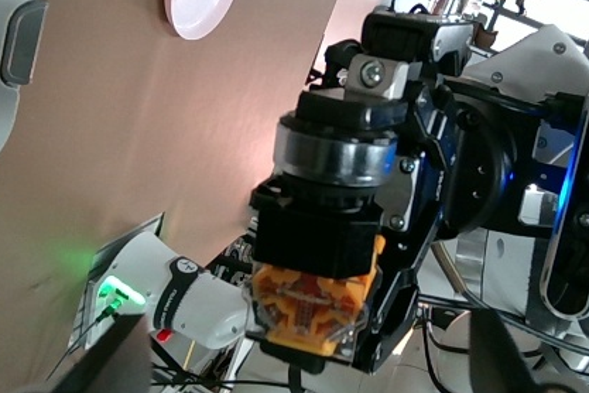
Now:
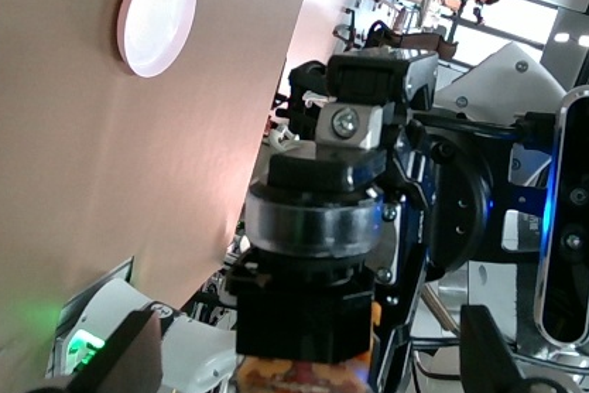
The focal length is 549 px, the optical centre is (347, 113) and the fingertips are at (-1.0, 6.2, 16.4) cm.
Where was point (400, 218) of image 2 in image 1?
[417, 172]
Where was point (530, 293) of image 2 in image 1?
[540, 266]
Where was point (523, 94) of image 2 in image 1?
[557, 75]
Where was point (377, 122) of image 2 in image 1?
[402, 76]
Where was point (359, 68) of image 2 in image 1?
[392, 27]
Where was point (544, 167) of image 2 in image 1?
[569, 148]
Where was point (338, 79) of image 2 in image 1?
[371, 36]
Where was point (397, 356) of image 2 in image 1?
[401, 297]
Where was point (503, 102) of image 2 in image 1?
[536, 81]
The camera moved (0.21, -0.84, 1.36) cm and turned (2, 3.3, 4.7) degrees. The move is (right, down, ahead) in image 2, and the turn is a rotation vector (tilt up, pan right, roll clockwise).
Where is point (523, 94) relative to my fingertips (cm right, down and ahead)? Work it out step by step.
Same point in image 1: (557, 75)
Lens distortion: small
With the camera's turn undone = (557, 75) rotated by (-2, -3.3, -4.7) degrees = (518, 79)
Parallax in y = 79 - 94 = -15 px
Pixels from centre = 79 - 113 = -34 px
Depth = (focal length · move down - pixels from centre · move ahead) / parallax = (549 · (-0.84) - (-34) · 1.36) / (-15) = (-461.16 - (-46.24)) / (-15) = -414.92 / (-15) = 27.7 cm
Right of the camera = (x - centre x) · depth / focal length = (523 - 347) · 27.7 / 549 = 8.9 cm
Down from the camera = (y - centre y) · depth / focal length = (94 - 113) · 27.7 / 549 = -1.0 cm
Offset = (right, down, depth) - fingertips = (8.9, -1.0, 27.7) - (-1.0, 6.2, 16.4) = (9.9, -7.2, 11.3) cm
Would closing now pinch that exact spot? no
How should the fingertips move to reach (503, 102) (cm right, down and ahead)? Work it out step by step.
Same point in image 1: (536, 81)
Lens distortion: small
With the camera's turn undone = (536, 81) rotated by (-2, -3.3, -4.7) degrees = (499, 87)
Parallax in y = 87 - 102 = -15 px
Pixels from centre = 87 - 113 = -26 px
Depth = (focal length · move down - pixels from centre · move ahead) / parallax = (549 · (-0.84) - (-26) · 1.36) / (-15) = (-461.16 - (-35.36)) / (-15) = -425.8 / (-15) = 28.4 cm
Right of the camera = (x - centre x) · depth / focal length = (503 - 347) · 28.4 / 549 = 8.1 cm
Down from the camera = (y - centre y) · depth / focal length = (102 - 113) · 28.4 / 549 = -0.6 cm
Offset = (right, down, depth) - fingertips = (8.1, -0.6, 28.4) - (-1.0, 6.2, 16.4) = (9.1, -6.8, 12.0) cm
Would closing now pinch that exact spot? no
